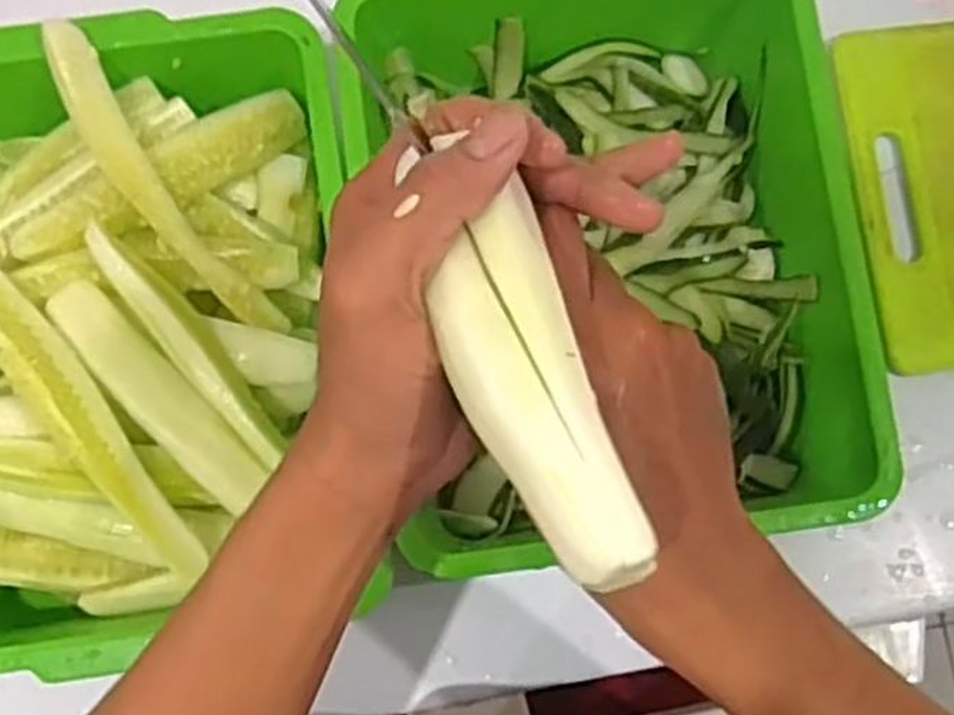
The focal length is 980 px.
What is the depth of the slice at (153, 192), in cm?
47.9
